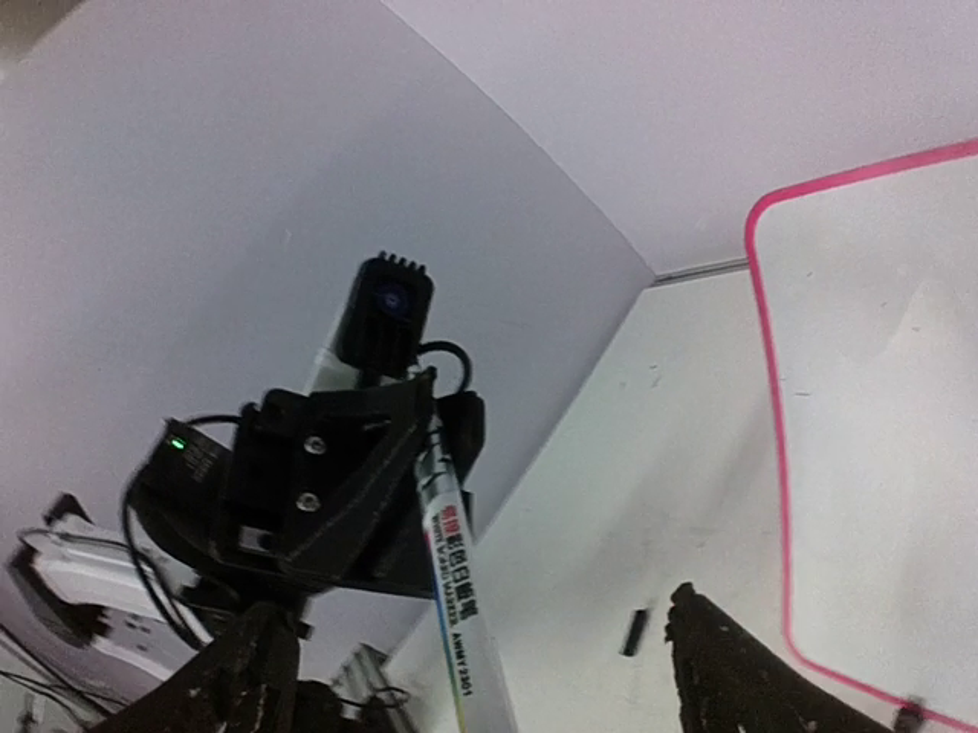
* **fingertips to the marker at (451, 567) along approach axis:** 2cm
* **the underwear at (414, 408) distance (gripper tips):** Not visible
